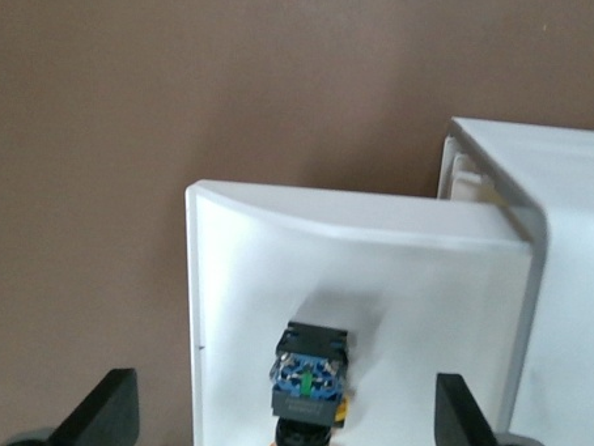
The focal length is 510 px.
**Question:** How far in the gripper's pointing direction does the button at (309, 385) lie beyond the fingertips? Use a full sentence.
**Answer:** Moving straight along its axis, the tool tip reaches the level of the button at (309, 385) after 83 mm.

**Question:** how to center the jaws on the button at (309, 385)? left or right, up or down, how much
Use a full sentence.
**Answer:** Depth aside, aligning with the button at (309, 385) needs a move of 4 mm to the right and 43 mm down.

